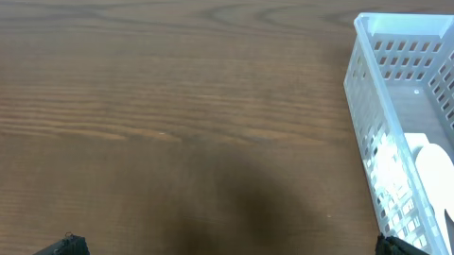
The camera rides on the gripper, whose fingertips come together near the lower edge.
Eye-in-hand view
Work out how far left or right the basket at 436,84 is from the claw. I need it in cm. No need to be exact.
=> right 25 cm
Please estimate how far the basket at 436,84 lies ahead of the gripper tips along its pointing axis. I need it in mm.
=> approximately 294 mm
